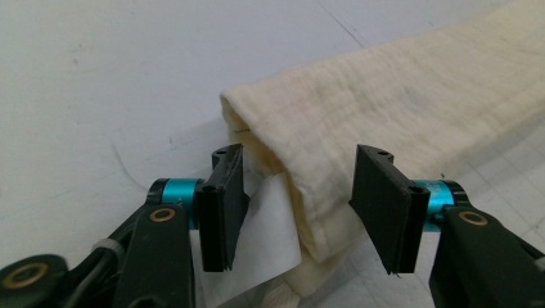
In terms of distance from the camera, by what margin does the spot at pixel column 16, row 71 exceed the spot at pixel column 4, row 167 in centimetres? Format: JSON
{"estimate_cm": 2.4}
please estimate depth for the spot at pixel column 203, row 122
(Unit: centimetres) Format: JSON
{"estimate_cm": 13.1}
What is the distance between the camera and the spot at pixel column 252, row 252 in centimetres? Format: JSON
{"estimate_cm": 8.4}
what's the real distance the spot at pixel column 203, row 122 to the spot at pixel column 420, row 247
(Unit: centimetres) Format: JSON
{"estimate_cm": 10.2}
